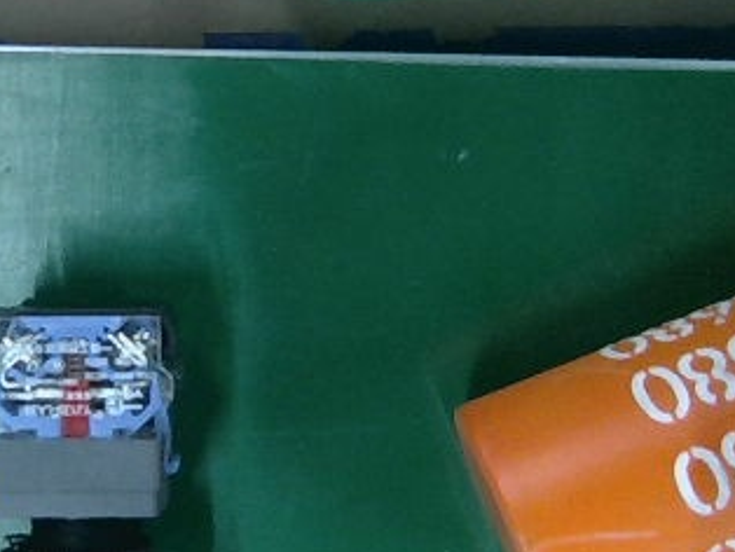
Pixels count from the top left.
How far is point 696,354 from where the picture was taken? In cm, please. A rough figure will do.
Its depth is about 21 cm.
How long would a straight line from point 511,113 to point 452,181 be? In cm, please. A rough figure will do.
Straight line: 2 cm.
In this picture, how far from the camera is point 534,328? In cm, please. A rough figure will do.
The camera is 23 cm from point 534,328.
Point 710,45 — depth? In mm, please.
Roughly 295 mm from the viewpoint.
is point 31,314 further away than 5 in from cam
Yes.
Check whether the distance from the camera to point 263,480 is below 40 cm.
Yes.
